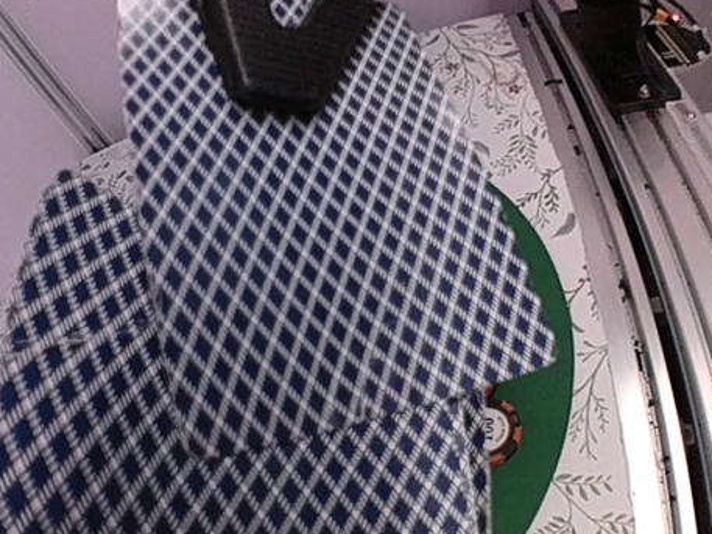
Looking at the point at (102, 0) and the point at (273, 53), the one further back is the point at (102, 0).
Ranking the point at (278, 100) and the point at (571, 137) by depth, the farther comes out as the point at (571, 137).
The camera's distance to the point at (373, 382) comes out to 2.6 inches.
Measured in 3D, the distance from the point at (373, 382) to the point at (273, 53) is 2.2 inches.
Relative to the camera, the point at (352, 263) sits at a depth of 2.9 inches.
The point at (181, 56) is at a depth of 3.0 inches.
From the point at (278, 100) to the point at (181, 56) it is 0.7 inches.
